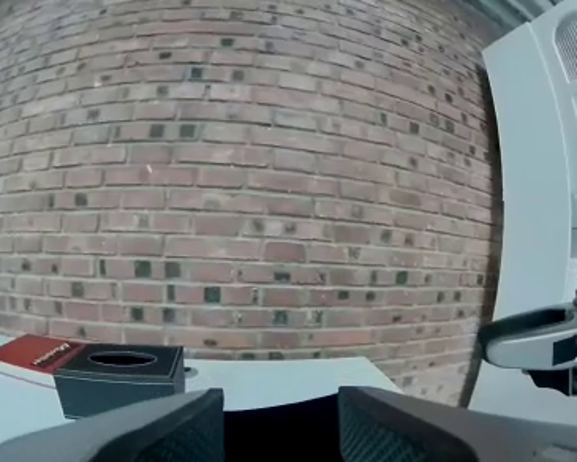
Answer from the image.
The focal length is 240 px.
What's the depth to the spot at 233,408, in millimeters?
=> 342
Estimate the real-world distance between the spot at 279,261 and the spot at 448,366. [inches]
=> 29.4
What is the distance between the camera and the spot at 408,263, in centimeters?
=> 66.8
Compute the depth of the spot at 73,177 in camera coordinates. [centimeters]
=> 49.3
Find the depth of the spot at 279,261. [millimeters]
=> 590
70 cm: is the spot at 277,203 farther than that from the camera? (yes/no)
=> no
